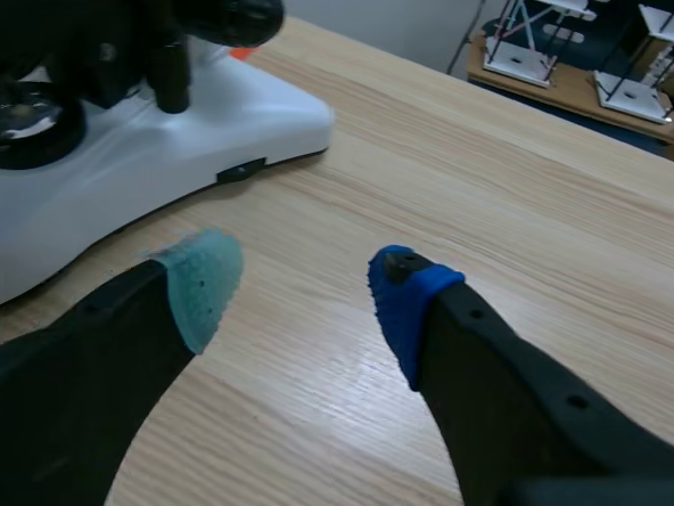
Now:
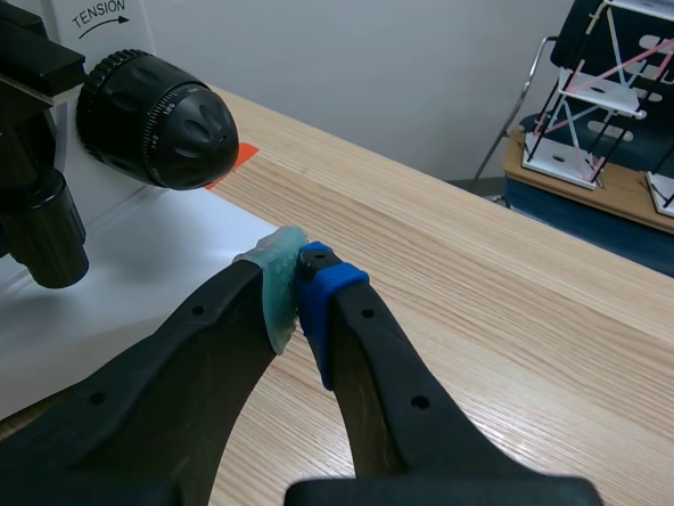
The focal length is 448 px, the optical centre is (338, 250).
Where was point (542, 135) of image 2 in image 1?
[501, 38]
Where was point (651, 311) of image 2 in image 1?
[577, 154]
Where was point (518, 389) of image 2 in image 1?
[480, 202]
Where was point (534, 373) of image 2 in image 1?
[491, 193]
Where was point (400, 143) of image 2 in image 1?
hidden
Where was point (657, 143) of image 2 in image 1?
[602, 42]
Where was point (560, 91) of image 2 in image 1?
out of view
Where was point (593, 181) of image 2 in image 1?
[546, 80]
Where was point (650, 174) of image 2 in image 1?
[597, 73]
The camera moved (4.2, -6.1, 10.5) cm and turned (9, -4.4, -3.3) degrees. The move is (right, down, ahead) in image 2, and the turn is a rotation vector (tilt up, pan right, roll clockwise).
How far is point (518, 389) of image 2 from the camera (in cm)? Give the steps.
Same point in image 1: (480, 202)
Lens distortion: small
Corrected for the turn = (480, 202) rotated by (-9, 4.4, 3.3) degrees = (519, 282)
Disparity in y = 282 - 389 = -107 px
Pixels from centre = 282 - 250 = 32 px
Depth = (focal length * move down - pixels from centre * move ahead) / disparity = (448 * (-6.1) - 32 * 10.5) / (-107) = (-2732.8 - 336) / (-107) = -3068.8 / (-107) = 28.7 cm
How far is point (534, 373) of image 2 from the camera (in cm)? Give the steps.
Same point in image 1: (491, 193)
Lens distortion: small
Corrected for the turn = (491, 193) rotated by (-9, 4.4, 3.3) degrees = (531, 273)
Disparity in y = 273 - 373 = -100 px
Pixels from centre = 273 - 250 = 23 px
Depth = (focal length * move down - pixels from centre * move ahead) / disparity = (448 * (-6.1) - 23 * 10.5) / (-100) = (-2732.8 - 241.5) / (-100) = -2974.3 / (-100) = 29.7 cm
